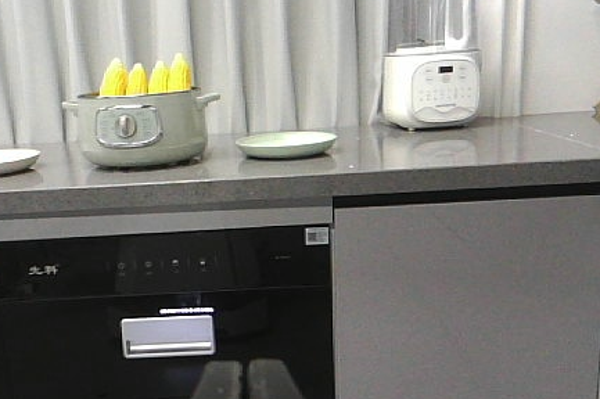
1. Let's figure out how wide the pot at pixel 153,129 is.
0.12 m
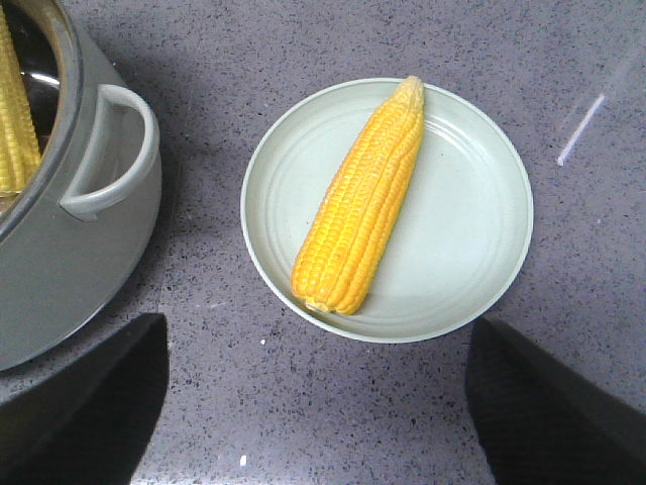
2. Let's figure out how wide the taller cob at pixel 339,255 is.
0.05 m
